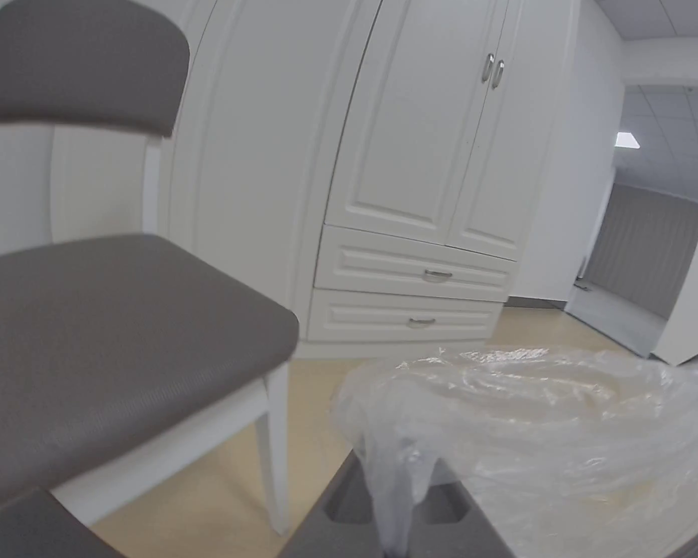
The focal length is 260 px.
Comparing point (206,167) with point (256,482), the nearer to the camera is point (256,482).
Seen from the camera, of point (404,353) and point (514,326) the further one is point (514,326).
In this image, the depth of point (167,364) is roughly 135 millimetres.
Between point (305,290) and point (527,234), the one closer to the camera is point (305,290).
The actual distance between point (305,290) and point (514,326) is close to 1361 millimetres.
The segment joining point (404,353) and point (167,364) has a length of 910 millimetres.
